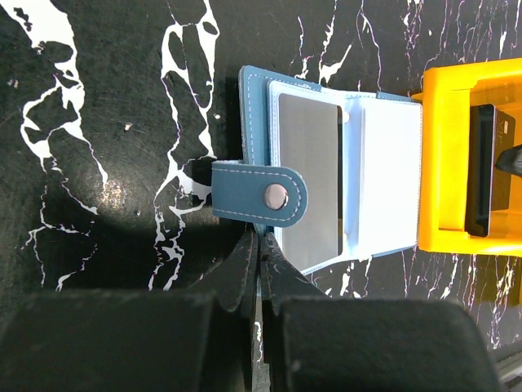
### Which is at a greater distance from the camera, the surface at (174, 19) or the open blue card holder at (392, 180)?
open blue card holder at (392, 180)

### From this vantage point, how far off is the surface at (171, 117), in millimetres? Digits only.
130

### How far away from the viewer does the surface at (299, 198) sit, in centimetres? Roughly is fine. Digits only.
12

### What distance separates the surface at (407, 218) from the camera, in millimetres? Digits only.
208

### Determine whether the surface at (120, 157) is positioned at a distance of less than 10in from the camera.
yes

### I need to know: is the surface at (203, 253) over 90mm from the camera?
yes

